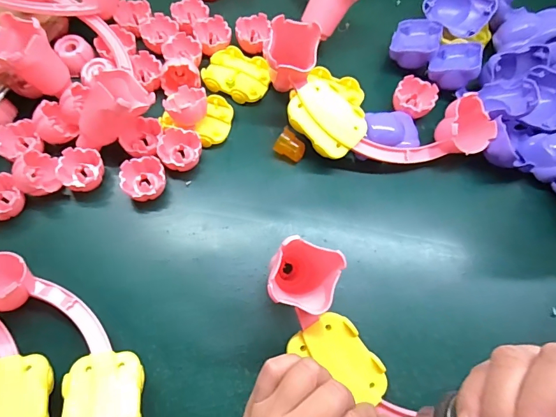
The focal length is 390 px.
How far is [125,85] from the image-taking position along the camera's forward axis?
0.417 meters

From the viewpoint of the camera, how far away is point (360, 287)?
1.342 ft

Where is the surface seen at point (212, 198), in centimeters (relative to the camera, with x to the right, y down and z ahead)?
(-7.6, -1.1, 43.7)

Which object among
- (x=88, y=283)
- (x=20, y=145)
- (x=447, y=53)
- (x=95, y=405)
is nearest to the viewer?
(x=95, y=405)

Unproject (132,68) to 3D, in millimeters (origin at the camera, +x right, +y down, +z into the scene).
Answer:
(-186, -179, 479)

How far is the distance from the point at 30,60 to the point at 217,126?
0.694 feet

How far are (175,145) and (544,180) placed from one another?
0.421 metres

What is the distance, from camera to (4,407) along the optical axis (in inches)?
11.83

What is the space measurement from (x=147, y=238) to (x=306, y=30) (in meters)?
0.286

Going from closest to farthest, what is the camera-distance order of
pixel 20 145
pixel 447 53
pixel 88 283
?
pixel 88 283, pixel 20 145, pixel 447 53

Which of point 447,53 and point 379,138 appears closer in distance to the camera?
point 379,138

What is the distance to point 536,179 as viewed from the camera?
467 mm

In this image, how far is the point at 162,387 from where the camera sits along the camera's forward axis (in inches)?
13.94

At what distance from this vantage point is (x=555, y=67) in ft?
1.680

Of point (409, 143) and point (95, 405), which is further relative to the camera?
point (409, 143)

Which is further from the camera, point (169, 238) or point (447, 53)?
point (447, 53)

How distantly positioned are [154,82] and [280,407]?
0.392 m

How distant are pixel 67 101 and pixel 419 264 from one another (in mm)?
432

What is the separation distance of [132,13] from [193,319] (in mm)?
419

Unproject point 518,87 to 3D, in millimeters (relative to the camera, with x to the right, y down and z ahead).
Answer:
(287, -145, 493)

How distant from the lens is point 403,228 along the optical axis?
0.443 metres

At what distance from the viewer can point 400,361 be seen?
386 millimetres

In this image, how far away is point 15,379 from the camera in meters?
0.315
